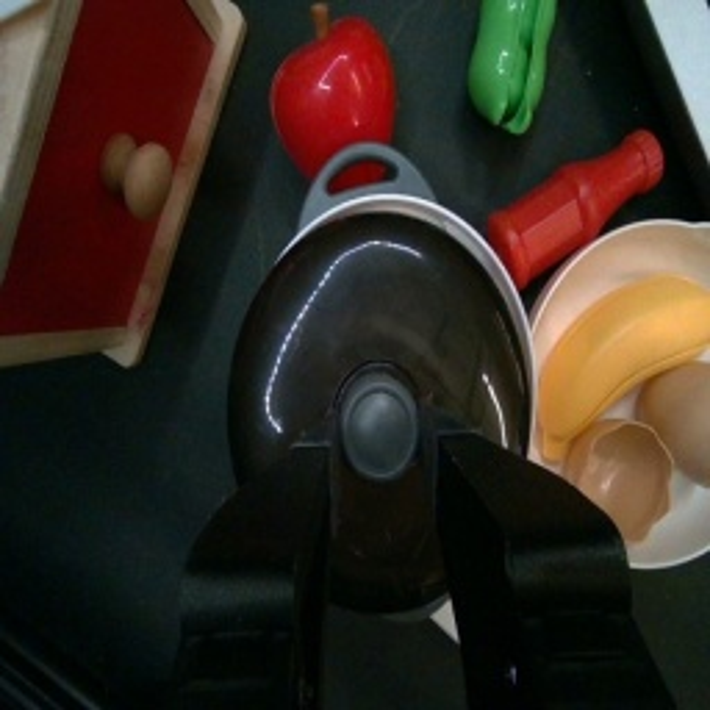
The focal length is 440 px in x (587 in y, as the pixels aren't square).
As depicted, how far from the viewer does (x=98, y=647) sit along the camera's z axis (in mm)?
247

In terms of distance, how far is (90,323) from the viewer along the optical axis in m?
0.185

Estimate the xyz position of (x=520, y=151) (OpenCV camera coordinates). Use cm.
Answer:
(8.0, -7.6, 21.1)

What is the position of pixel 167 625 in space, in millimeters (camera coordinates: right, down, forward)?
(-106, 113, 243)

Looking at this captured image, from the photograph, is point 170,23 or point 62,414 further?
point 62,414

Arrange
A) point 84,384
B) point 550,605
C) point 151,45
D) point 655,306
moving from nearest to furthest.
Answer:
point 550,605 < point 151,45 < point 655,306 < point 84,384

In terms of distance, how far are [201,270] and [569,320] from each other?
183 mm

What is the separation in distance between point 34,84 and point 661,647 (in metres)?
0.319

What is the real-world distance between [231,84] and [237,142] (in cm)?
2.1

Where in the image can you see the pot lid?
(378, 353)

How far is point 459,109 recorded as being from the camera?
0.695 ft

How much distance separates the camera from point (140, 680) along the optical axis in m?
0.247

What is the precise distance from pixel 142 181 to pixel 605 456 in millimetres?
220

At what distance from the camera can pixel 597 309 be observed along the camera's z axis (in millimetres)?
199

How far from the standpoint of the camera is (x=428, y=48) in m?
0.210

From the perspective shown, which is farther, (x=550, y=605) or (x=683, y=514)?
(x=683, y=514)

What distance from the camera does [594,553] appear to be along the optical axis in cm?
7.2

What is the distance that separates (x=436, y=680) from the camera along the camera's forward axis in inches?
9.29
